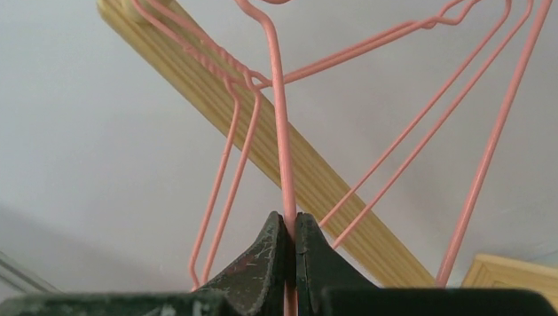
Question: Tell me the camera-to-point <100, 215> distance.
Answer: 0.675 m from the camera.

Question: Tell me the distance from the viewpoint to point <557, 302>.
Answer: Around 0.460 m.

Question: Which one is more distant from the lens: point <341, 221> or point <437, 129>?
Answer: Point <437, 129> is more distant.

